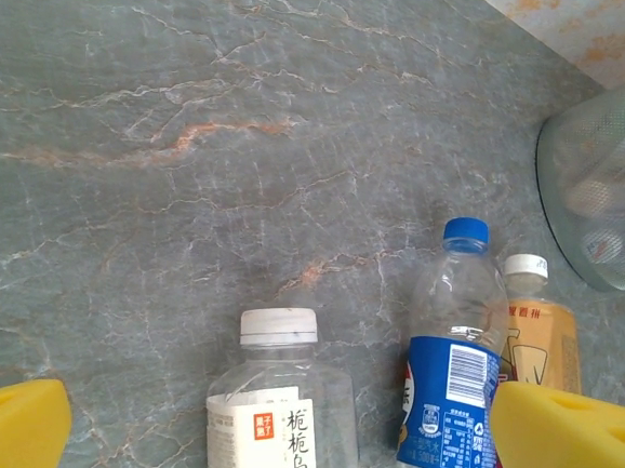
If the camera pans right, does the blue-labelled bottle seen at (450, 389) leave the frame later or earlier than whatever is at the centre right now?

later

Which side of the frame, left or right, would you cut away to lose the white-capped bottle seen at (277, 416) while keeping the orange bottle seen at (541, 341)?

left

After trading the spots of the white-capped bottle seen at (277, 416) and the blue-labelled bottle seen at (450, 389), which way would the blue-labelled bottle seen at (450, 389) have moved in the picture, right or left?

left

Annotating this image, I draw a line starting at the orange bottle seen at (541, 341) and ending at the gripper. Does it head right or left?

left

